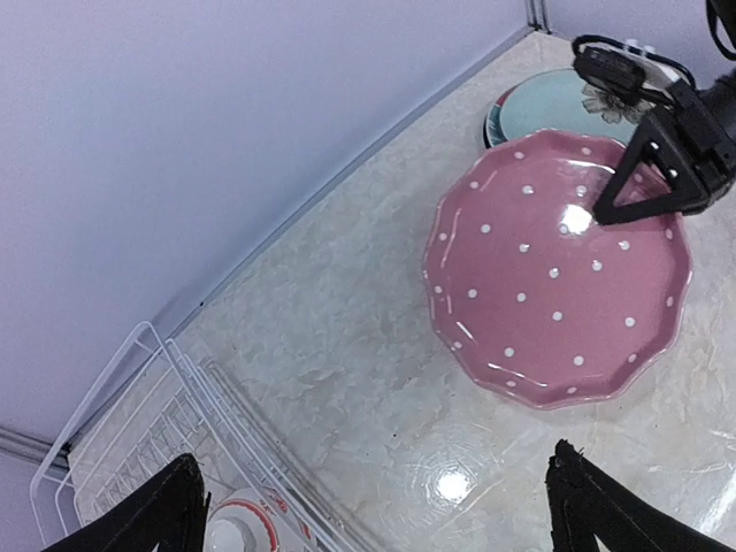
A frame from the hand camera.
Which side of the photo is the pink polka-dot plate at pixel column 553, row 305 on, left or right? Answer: right
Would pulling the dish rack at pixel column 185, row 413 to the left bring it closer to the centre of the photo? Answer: no
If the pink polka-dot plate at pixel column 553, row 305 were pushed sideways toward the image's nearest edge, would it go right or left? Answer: right
